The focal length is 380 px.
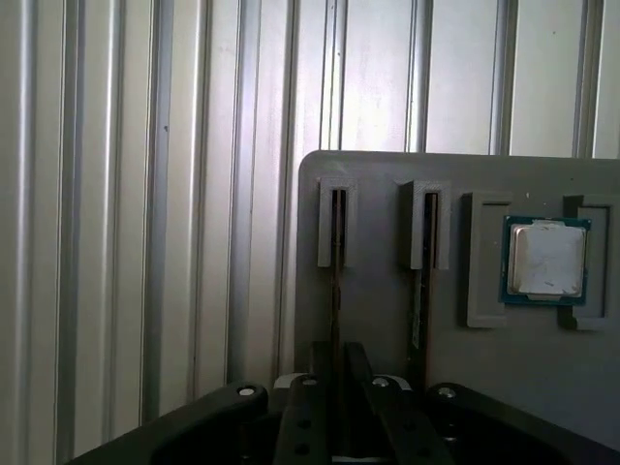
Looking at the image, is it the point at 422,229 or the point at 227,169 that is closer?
the point at 422,229

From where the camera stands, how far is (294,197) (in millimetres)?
175

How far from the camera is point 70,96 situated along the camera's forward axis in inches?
6.87

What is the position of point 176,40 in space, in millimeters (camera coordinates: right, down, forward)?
(-61, -90, 174)

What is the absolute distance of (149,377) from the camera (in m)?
0.180

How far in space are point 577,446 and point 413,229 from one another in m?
0.087

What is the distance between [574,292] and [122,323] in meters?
0.201

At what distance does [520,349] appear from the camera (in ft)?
0.565

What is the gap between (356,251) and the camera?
0.166 metres

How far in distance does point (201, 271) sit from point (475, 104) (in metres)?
0.148

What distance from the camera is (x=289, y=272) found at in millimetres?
177

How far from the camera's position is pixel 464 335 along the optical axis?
172 millimetres

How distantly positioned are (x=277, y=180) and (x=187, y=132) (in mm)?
47

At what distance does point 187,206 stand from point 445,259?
4.51 inches

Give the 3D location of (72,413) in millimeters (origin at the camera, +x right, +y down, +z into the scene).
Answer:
(-113, 84, 180)

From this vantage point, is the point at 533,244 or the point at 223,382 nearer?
the point at 533,244

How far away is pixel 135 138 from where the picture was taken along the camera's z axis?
0.175 metres

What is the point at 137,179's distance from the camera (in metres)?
0.176

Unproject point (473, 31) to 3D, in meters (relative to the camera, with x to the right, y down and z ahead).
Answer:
(0.075, -0.094, 0.174)

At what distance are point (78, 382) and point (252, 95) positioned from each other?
157 millimetres
